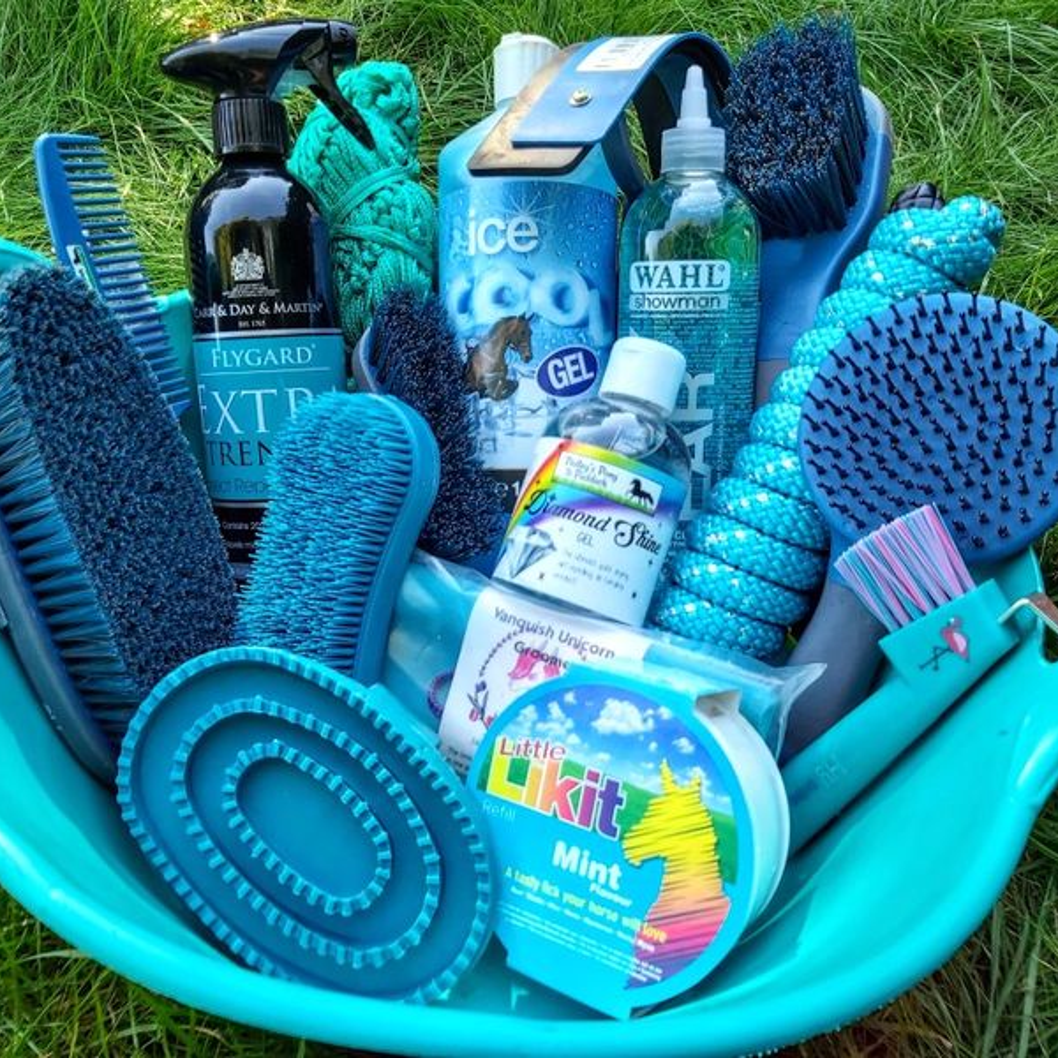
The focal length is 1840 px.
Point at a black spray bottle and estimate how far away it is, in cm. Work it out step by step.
Location: (261, 258)
Edge pixels: (240, 575), (272, 25)
Apparent size = sqrt((272 - 240)^2 + (575 - 25)^2) = 551 px
True size: about 25.6 cm
Distance = focal length * true size / apparent size = 1840 * 25.6 / 551 = 85.5 cm
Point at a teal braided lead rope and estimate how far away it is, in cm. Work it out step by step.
Location: (767, 468)
Edge pixels: (697, 637), (965, 196)
Apparent size = sqrt((965 - 697)^2 + (637 - 196)^2) = 516 px
True size: about 22.2 cm
Distance = focal length * true size / apparent size = 1840 * 22.2 / 516 = 79.2 cm
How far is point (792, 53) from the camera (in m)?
0.827
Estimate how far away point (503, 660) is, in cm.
77.3
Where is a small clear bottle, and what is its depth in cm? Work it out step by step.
Location: (697, 286)
Edge pixels: (686, 74), (700, 505)
Apparent size = sqrt((700 - 686)^2 + (505 - 74)^2) = 431 px
True size: about 19.6 cm
Distance = focal length * true size / apparent size = 1840 * 19.6 / 431 = 83.7 cm
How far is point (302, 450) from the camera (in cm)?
80.1
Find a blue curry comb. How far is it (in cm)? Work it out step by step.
Location: (938, 450)
Edge pixels: (787, 757), (1020, 309)
Apparent size = sqrt((1020 - 787)^2 + (757 - 309)^2) = 505 px
True size: about 20.3 cm
Distance = focal length * true size / apparent size = 1840 * 20.3 / 505 = 74.0 cm
